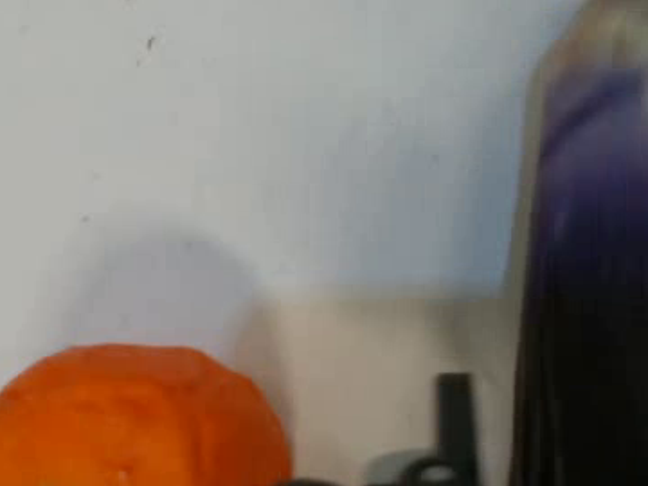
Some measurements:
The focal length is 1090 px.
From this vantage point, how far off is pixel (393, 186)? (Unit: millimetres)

around 243 millimetres

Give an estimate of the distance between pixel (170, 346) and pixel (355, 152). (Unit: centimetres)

around 6.0 centimetres

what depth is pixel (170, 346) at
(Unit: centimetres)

around 22.8 centimetres

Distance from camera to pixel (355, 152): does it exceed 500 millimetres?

nope

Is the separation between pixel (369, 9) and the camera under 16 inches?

yep

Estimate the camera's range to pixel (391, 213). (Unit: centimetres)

around 24.3 centimetres

